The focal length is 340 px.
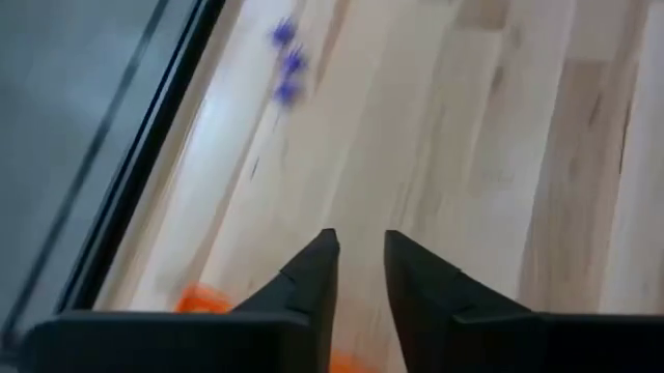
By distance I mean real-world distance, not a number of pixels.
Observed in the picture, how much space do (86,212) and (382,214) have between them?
1.744 m

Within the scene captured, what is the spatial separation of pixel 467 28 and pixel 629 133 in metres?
0.136

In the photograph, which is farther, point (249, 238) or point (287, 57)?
point (287, 57)

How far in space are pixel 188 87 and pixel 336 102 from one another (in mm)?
158

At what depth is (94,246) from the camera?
11.50 inches

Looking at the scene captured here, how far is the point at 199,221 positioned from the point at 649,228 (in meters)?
0.316

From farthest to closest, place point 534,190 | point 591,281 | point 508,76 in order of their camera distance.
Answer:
point 508,76
point 534,190
point 591,281

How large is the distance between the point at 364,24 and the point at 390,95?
7.8 cm

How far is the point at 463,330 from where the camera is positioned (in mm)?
54

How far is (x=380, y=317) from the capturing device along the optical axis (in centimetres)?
22.7

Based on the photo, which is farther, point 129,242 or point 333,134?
point 129,242

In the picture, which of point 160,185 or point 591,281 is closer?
point 591,281

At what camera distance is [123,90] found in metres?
1.669

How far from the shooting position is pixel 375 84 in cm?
27.7

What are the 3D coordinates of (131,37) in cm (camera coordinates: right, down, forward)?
(-107.7, -80.5, 176.5)

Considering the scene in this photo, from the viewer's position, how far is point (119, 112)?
1640mm

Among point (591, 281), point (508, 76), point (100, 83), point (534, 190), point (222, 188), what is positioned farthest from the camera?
point (100, 83)

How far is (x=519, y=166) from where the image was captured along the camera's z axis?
9.00 inches

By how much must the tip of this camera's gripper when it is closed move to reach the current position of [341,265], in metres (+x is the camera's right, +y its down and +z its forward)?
(-0.004, 0.036, 0.134)

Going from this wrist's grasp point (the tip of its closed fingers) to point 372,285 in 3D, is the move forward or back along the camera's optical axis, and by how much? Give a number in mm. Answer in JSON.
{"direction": "forward", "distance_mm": 124}

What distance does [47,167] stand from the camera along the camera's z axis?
1697mm

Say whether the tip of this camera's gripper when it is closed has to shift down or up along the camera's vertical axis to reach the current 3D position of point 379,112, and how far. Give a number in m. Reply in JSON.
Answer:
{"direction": "up", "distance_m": 0.080}

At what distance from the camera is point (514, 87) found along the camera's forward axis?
0.244 m

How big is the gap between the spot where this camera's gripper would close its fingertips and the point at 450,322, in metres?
0.053

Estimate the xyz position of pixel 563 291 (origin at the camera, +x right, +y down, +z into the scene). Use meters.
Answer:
(0.140, 0.062, 0.202)

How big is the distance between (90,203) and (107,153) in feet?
0.805

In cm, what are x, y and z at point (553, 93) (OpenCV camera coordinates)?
(15.5, -6.8, 23.5)
